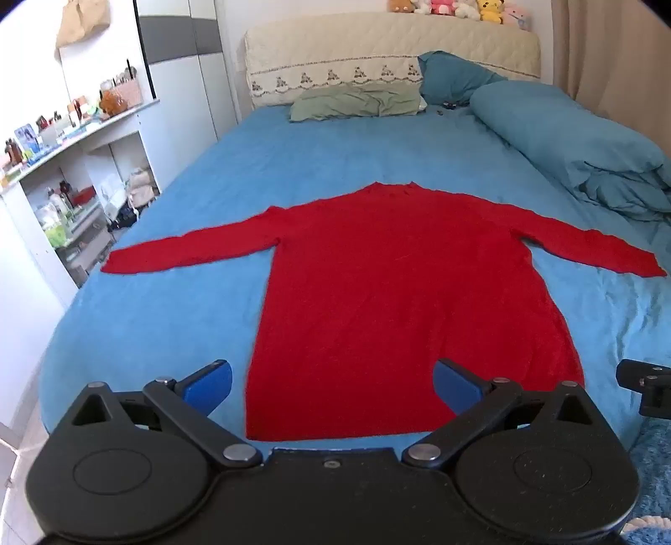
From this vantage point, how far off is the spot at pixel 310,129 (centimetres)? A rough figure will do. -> 116
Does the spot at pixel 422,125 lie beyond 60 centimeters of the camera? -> yes
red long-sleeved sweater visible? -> yes
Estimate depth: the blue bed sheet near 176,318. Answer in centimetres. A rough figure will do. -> 44
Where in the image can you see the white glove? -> not visible
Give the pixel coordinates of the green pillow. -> 357,101
